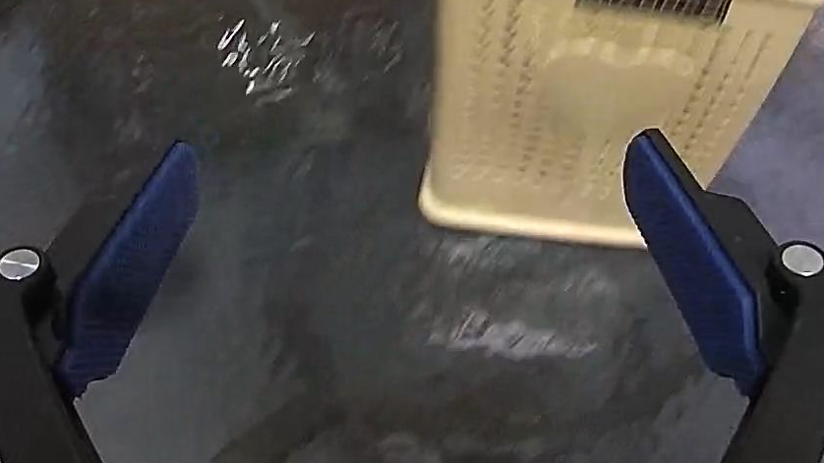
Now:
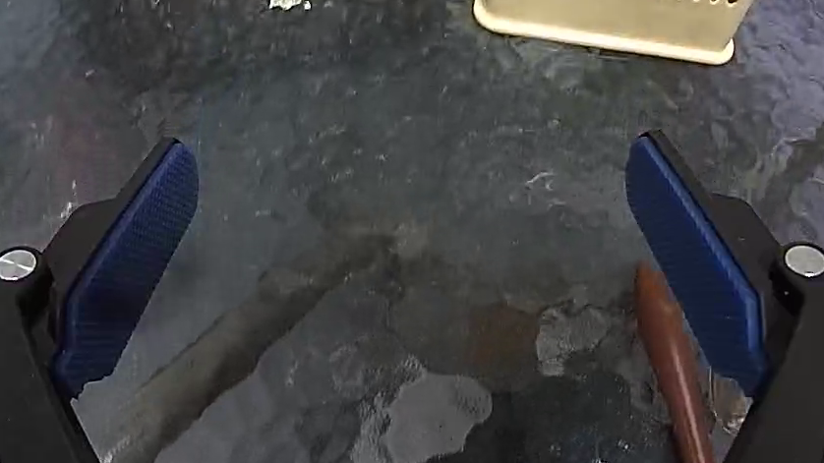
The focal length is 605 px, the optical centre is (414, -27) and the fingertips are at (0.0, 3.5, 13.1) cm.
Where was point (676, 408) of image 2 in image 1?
out of view
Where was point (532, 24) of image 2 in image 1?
[479, 215]
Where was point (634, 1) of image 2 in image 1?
[585, 199]
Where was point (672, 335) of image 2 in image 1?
out of view
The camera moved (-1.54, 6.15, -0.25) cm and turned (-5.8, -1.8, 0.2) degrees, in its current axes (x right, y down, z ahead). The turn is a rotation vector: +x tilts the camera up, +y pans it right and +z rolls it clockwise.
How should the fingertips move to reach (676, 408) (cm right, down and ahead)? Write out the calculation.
In image 1: out of view, so can't triangulate
Depth by eye: about 13.9 cm
Right of the camera: about 8.2 cm
Down from the camera: about 13.6 cm
From the fingertips = (right, down, depth) - fingertips = (8.2, 13.6, 13.9) - (0.0, 3.5, 13.1) = (8.2, 10.1, 0.8) cm
Between the fingers? no
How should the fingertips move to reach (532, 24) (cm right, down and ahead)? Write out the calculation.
In image 1: (479, 215)
Lens distortion: too large to triangulate
Depth by eye: about 28.2 cm
Right of the camera = (x - centre x) * depth / focal length = (532 - 414) * 28.2 / 605 = 5.5 cm
Down from the camera = (y - centre y) * depth / focal length = (24 - (-27)) * 28.2 / 605 = 2.4 cm
From the fingertips = (right, down, depth) - fingertips = (5.5, 2.4, 28.2) - (0.0, 3.5, 13.1) = (5.5, -1.1, 15.1) cm
Between the fingers? no
